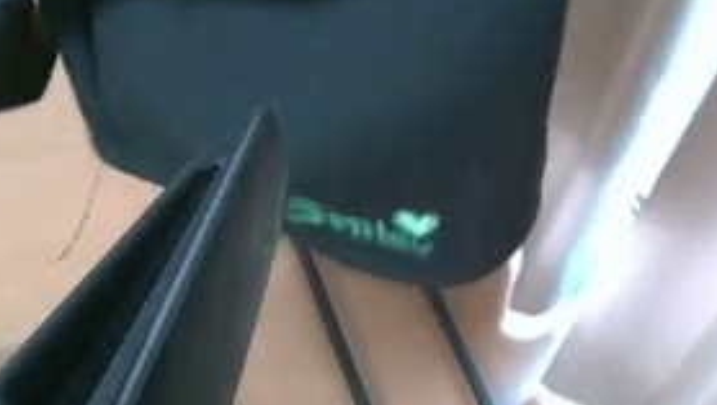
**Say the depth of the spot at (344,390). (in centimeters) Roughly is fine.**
123 centimeters

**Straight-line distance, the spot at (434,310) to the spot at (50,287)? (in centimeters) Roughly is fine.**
55 centimeters

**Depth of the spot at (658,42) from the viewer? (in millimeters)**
792 millimeters

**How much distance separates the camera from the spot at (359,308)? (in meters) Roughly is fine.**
1.31 meters

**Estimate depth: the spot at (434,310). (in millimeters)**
1306 millimeters

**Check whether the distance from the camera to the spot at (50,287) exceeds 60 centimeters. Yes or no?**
Yes

